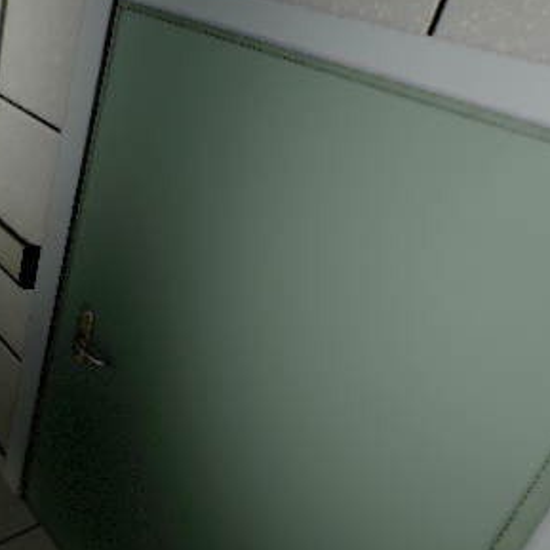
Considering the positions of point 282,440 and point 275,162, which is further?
point 282,440

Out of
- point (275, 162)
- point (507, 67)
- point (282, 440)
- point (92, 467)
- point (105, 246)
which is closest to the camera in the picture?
point (507, 67)

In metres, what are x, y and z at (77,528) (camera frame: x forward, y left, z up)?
(2.30, 0.78, -0.98)

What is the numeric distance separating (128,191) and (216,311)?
19.4 inches

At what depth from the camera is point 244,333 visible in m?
1.65

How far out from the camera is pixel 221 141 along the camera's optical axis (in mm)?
1608

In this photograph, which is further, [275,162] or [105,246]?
[105,246]

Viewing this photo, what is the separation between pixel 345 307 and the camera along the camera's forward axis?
1459mm

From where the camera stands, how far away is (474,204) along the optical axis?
4.13 feet

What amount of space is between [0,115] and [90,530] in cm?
166

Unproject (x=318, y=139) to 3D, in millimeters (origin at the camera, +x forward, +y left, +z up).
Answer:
(1436, -88, 315)

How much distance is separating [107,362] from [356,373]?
914 millimetres

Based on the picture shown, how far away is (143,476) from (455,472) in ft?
3.47

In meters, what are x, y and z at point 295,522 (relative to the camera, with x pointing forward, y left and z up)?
(1.63, -0.04, -0.63)

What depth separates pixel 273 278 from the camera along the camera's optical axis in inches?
61.8

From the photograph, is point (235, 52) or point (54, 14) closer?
point (235, 52)

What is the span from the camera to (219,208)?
1.64 metres

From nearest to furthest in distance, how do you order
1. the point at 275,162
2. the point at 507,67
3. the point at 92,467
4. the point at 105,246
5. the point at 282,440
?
the point at 507,67 < the point at 275,162 < the point at 282,440 < the point at 105,246 < the point at 92,467

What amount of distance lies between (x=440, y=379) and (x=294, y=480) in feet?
1.65

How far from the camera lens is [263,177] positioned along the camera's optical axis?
5.06 feet

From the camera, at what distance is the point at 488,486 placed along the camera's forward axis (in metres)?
1.33

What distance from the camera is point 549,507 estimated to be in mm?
1277

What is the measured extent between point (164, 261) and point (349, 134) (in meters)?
0.70
